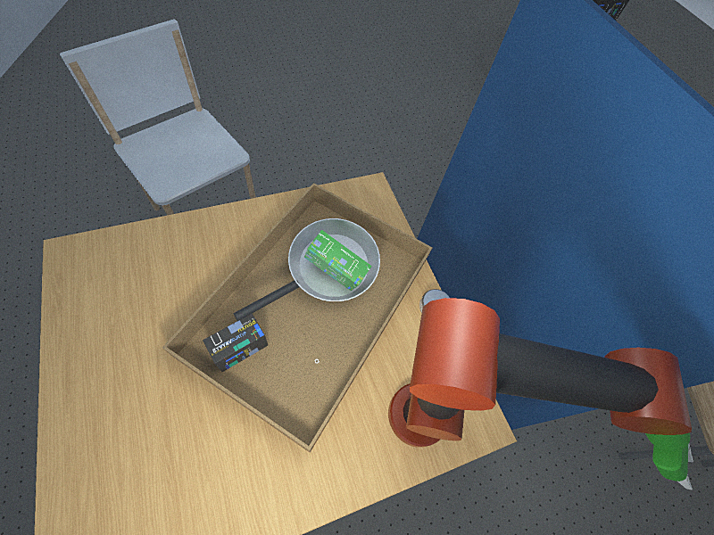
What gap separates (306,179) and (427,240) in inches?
35.43

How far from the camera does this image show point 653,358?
62.7 centimetres

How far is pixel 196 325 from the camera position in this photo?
0.92 meters

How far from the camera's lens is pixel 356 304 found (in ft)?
3.36

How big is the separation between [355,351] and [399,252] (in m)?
0.33

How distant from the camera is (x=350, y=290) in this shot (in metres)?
0.99

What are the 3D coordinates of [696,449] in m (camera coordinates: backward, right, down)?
(-1.308, 1.180, 0.634)

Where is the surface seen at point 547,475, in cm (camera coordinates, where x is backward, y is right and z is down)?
(-157.3, 79.7, 87.1)

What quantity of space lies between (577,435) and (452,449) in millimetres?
1143

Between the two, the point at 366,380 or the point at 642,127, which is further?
the point at 366,380

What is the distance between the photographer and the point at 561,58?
0.84 metres

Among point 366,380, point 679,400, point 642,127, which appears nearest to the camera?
point 679,400

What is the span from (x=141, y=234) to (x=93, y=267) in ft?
0.47

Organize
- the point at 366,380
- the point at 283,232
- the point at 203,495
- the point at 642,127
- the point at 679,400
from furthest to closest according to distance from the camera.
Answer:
the point at 283,232 > the point at 366,380 > the point at 203,495 > the point at 642,127 > the point at 679,400

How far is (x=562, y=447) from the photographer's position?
64.37 inches

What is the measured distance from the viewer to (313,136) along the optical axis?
94.61 inches

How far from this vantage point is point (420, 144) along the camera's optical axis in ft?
8.11

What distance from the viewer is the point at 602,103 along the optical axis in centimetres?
77.9

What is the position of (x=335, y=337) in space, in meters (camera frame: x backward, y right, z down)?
(-0.972, -0.056, 0.181)

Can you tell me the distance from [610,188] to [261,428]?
0.93 m

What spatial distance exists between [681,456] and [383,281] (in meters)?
0.71

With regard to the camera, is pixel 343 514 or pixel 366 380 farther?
pixel 366 380
